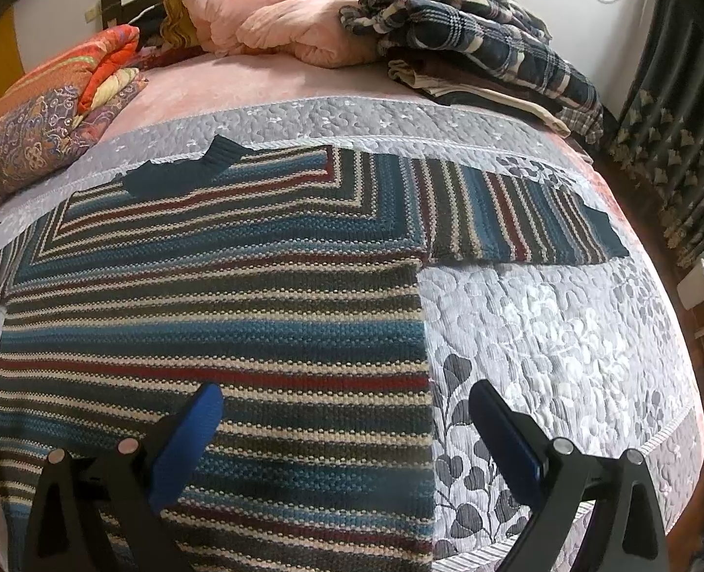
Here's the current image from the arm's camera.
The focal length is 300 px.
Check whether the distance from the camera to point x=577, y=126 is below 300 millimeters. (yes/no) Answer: no
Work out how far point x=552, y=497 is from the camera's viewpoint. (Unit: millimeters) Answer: 46 millimeters
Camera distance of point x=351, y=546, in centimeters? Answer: 14.1 centimeters
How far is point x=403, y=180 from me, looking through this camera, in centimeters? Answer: 32.4 centimeters
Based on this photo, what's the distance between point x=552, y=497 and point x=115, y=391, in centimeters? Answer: 28.0 centimeters
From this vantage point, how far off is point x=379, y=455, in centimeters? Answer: 17.5 centimeters
